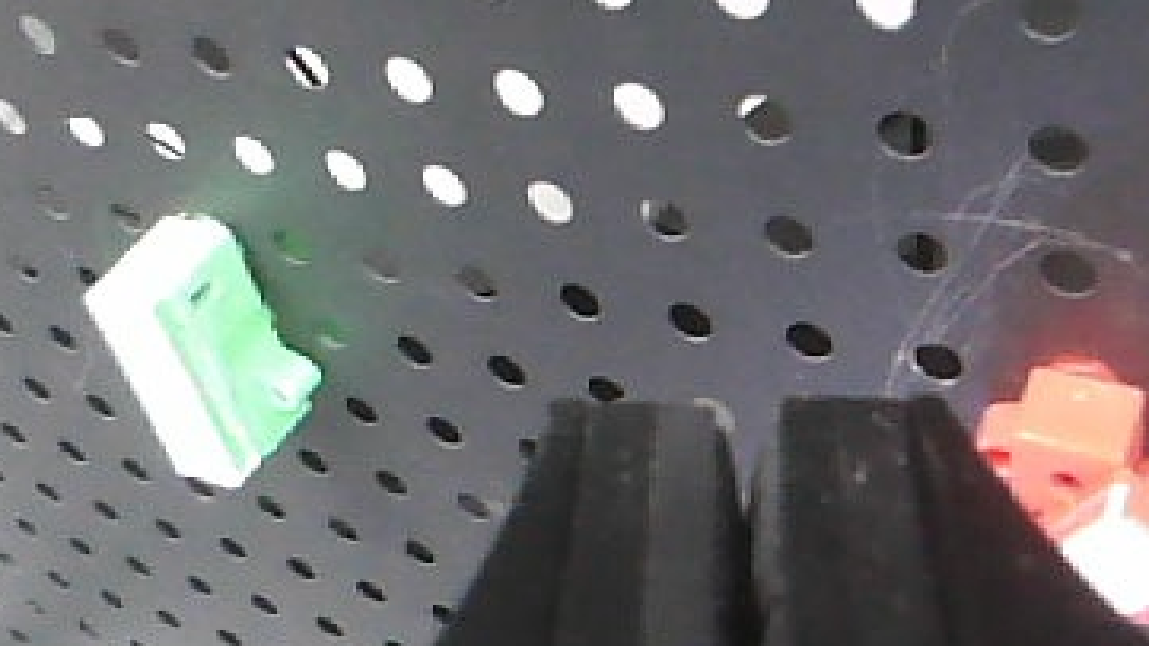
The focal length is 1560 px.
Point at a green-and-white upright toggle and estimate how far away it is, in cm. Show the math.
Pixel: (198, 348)
Edge pixels: (135, 242), (269, 456)
Span in the image = √((269 - 135)² + (456 - 242)²) = 252 px
Real span ≈ 3.9 cm
Distance from the camera = focal length · real span / span in the image = 1560 · 3.9 / 252 = 24.1 cm
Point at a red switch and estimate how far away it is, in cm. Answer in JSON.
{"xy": [1093, 482], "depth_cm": 17.9}
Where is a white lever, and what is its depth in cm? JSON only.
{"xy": [1128, 552], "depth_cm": 17.8}
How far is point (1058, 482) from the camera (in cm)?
18.1
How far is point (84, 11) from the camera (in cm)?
21.4
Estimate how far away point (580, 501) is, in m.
0.100
